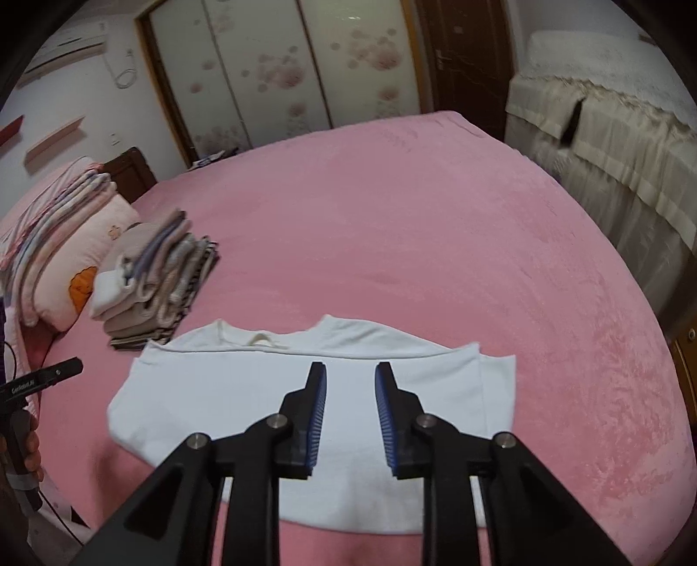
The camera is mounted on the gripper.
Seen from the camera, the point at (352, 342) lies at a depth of 309mm.
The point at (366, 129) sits 1038mm from the camera.
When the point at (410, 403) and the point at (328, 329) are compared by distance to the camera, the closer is the point at (410, 403).
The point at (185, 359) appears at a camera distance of 342mm.
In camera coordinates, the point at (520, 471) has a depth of 51mm.
